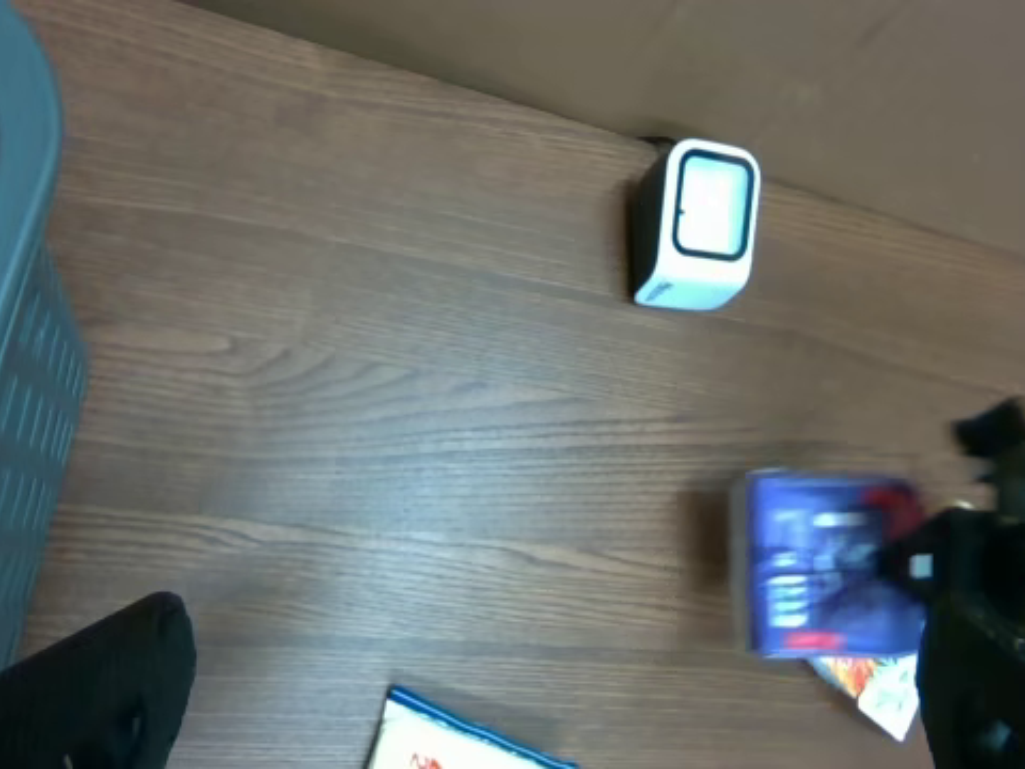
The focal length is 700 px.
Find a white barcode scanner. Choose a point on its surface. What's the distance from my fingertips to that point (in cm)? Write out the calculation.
Where the fingertips would meet: pixel (537, 631), depth: about 9.5 cm
White barcode scanner: pixel (695, 206), depth: about 55.5 cm
Ahead = object depth - fingertip depth = 55.5 - 9.5 = 46.0 cm
Right of the fingertips: about 12.2 cm
Down from the fingertips: about -17.8 cm
Total distance = sqrt(ahead^2 + right^2 + down^2) = sqrt(46.0^2 + 12.2^2 + (-17.8)^2) = 50.8 cm
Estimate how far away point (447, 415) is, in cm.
52.5
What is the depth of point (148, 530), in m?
0.438
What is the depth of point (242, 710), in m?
0.438
